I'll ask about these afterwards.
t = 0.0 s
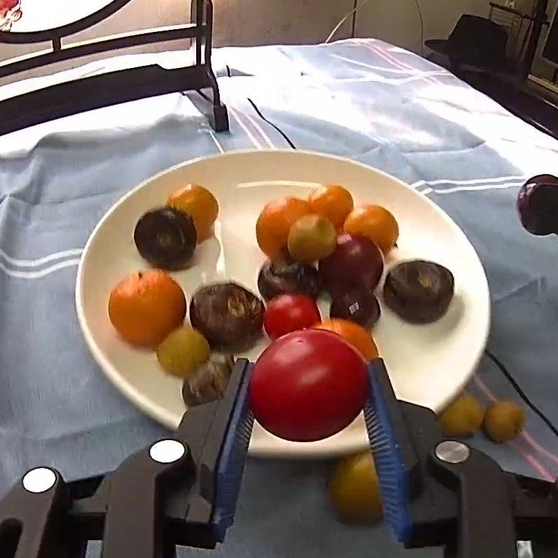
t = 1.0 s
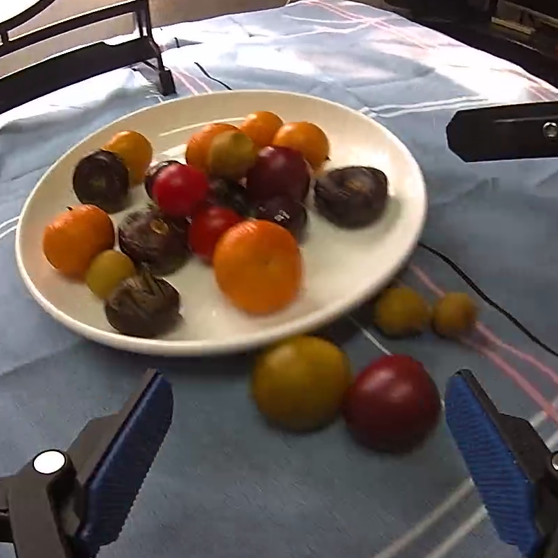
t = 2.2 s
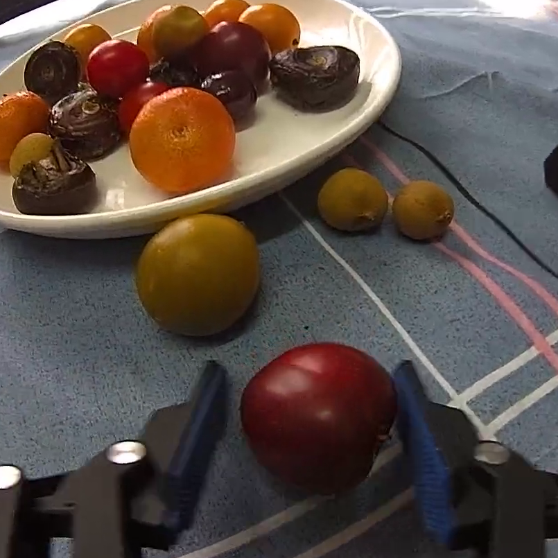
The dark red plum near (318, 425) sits 9.3 centimeters from the camera.
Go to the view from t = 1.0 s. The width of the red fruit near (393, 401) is 3.8 centimeters.
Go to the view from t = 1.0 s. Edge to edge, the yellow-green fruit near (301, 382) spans 3.7 centimeters.
